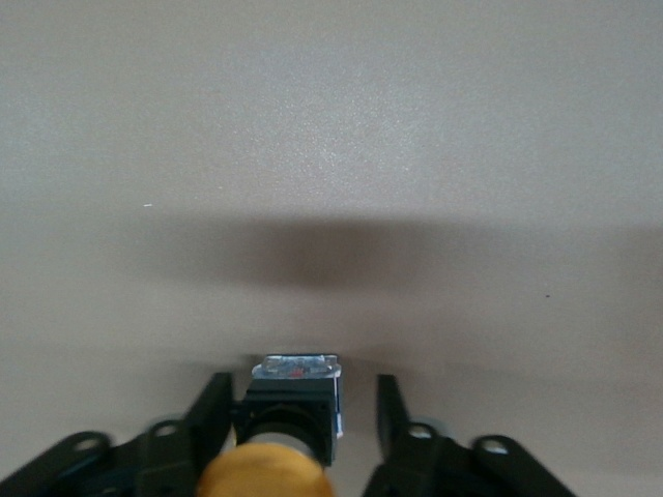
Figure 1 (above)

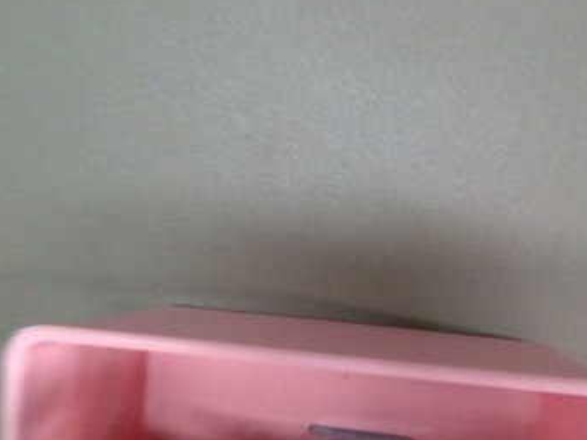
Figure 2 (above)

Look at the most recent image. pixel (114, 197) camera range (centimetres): 22.0
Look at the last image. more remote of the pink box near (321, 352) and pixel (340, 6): pixel (340, 6)
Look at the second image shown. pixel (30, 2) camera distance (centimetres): 21.9
